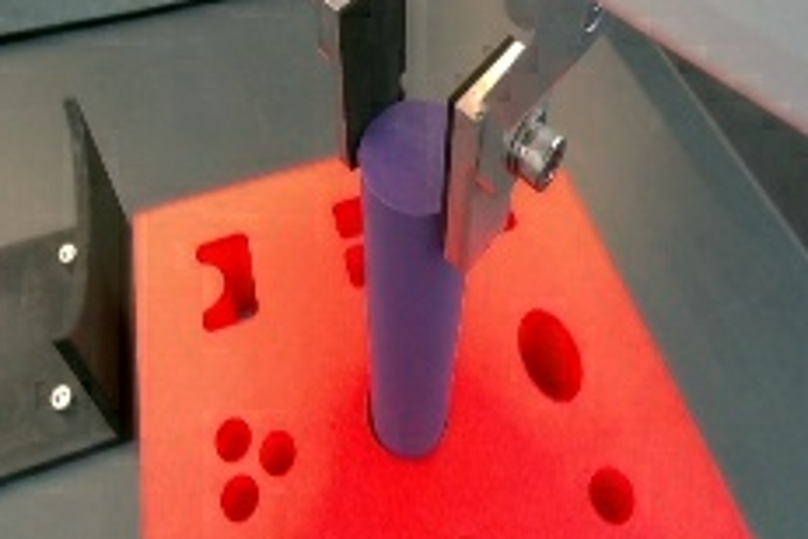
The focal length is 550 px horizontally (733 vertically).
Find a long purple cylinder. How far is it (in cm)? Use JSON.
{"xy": [414, 295], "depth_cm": 16.4}
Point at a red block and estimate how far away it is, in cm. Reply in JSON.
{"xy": [571, 509], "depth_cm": 21.8}
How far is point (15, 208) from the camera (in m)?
0.351
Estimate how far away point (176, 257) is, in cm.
27.4
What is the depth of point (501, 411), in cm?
23.8
